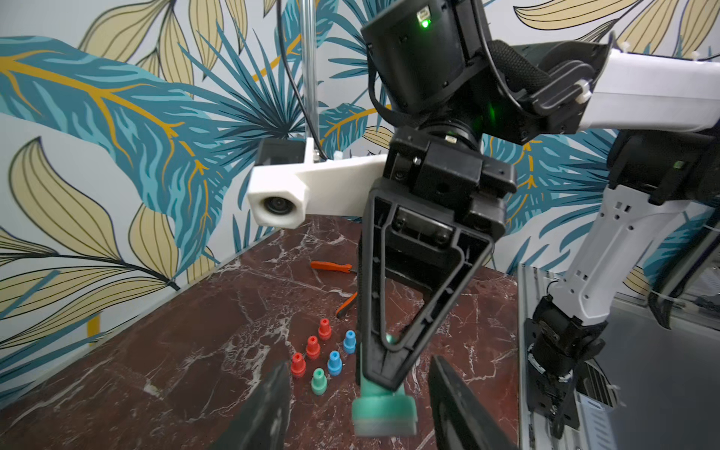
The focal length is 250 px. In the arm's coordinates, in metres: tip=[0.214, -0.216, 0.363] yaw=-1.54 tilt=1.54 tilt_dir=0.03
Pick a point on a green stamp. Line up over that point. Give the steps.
Green stamp: at (383, 409)
Spot straight below the gripper: (359, 377)
Error right in the picture ≈ 0.010 m
Error up in the picture ≈ -0.007 m
Picture right, in the arm's axes = (cos(yaw), sin(yaw)) = (cos(-1.54), sin(-1.54)) = (0.031, -1.000)
Picture up, in the arm's axes = (-sin(yaw), cos(yaw)) = (1.000, 0.031)
Move = error right × picture right + error up × picture up = 0.010 × (0.031, -1.000) + (-0.007) × (1.000, 0.031) = (-0.007, -0.010) m
Target = tip + move = (0.214, -0.216) + (-0.007, -0.010) = (0.207, -0.226) m
Distance to move = √((-0.007)² + (-0.010)²) = 0.012 m
Lined up to begin with (within 0.02 m)? 0.012 < 0.02, so yes
